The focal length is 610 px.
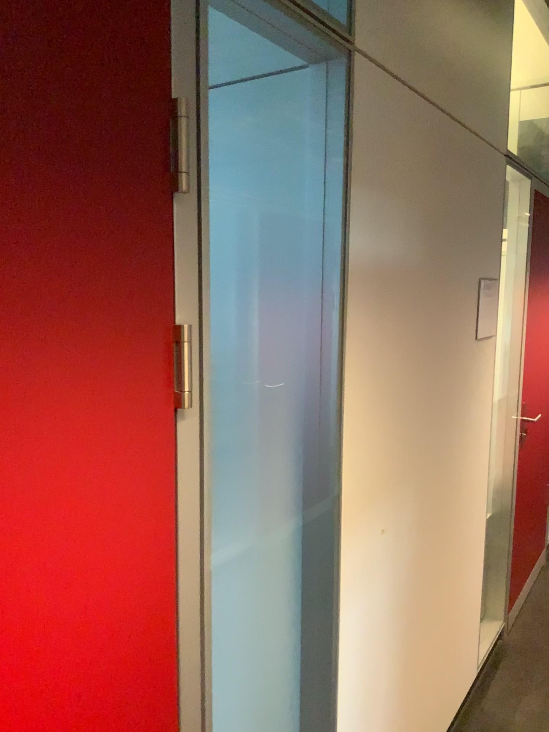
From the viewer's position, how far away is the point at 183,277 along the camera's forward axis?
0.88m

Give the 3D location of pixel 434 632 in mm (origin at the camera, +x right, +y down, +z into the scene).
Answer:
(539, 916, 2033)

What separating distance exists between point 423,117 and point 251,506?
111cm

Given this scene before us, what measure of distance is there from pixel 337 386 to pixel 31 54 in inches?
34.0

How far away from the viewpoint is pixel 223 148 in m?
1.49

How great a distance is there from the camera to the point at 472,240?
204cm

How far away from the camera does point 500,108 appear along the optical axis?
2246 mm

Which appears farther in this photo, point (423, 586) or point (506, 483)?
point (506, 483)

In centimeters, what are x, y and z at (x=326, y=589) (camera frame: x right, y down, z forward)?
(12, 52, 136)

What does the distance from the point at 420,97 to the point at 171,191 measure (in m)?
1.00

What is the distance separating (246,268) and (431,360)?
0.66 m

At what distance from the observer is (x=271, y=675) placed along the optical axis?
1.56 m

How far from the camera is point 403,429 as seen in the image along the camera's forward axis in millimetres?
1639

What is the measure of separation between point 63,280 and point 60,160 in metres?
0.13

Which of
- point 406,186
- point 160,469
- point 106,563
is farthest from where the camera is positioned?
point 406,186

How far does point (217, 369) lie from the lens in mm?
1533

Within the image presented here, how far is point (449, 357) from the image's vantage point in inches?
76.5

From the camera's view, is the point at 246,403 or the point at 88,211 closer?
the point at 88,211

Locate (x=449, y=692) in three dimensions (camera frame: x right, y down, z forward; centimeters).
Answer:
(65, 124, 225)

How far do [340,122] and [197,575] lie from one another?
0.90 meters

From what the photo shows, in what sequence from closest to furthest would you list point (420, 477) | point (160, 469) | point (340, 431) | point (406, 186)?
point (160, 469), point (340, 431), point (406, 186), point (420, 477)

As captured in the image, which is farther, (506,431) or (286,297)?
(506,431)

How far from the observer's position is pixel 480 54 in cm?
196
